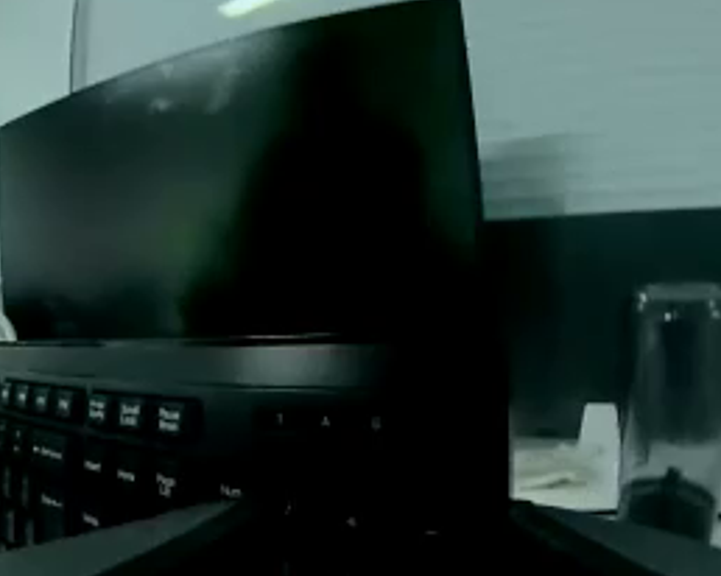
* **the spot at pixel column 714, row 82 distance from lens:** 34 centimeters
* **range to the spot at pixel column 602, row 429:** 38 centimeters
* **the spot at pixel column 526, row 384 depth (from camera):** 42 centimeters
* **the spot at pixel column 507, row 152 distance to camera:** 45 centimeters
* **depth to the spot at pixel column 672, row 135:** 37 centimeters
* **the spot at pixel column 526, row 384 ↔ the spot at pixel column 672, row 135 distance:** 31 centimeters
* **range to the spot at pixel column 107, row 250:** 43 centimeters
